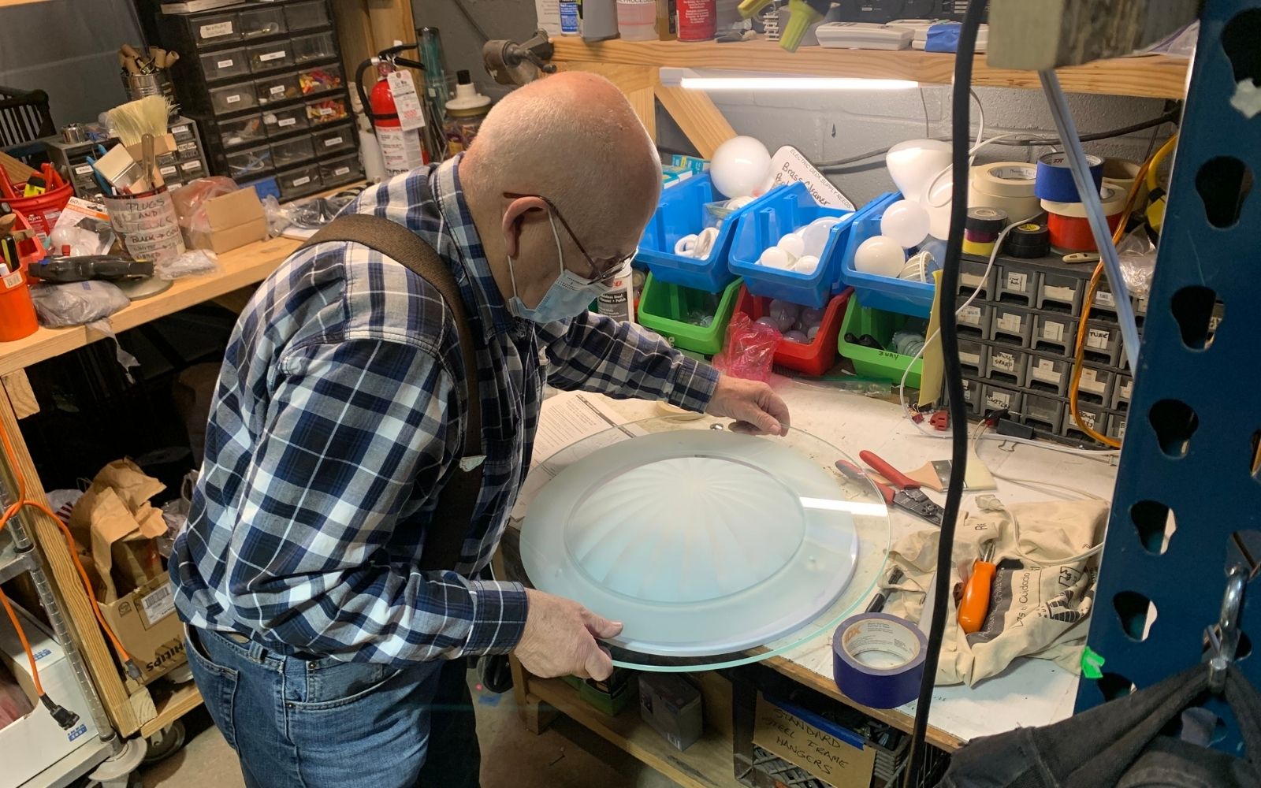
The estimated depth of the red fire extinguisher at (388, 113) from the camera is 8 feet.
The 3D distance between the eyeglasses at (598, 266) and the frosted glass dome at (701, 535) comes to 1 foot.
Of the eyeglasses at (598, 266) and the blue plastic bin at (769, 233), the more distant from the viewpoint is the blue plastic bin.
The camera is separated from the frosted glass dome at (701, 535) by 5 feet.
